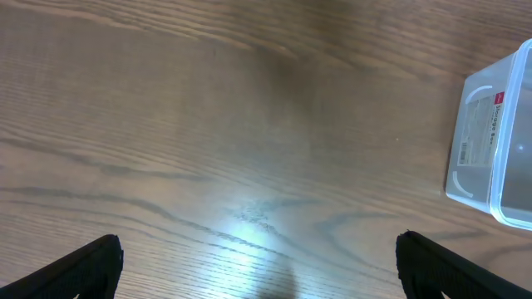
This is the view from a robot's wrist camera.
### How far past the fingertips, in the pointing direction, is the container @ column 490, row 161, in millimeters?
~152 mm

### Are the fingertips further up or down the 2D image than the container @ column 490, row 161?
down

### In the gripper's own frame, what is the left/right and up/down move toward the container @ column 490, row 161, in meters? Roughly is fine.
right by 0.21 m and down by 0.05 m

